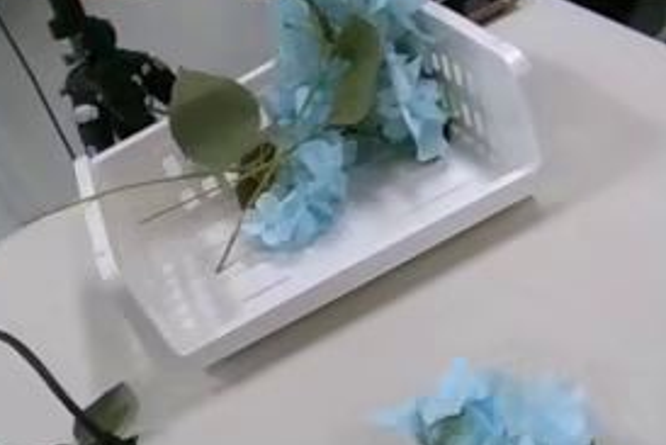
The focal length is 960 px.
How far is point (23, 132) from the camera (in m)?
2.488
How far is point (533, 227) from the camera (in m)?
0.754
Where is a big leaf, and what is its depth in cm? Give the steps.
Pixel: (210, 120)
Endpoints: (171, 113), (261, 133)
Apparent size = sqrt((261 - 171)^2 + (133 - 113)^2) = 92 px
Actual size ≈ 9.0 cm
Depth = focal length * actual size / apparent size = 960 * 9.0 / 92 = 93.9 cm
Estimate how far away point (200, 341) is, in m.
0.756
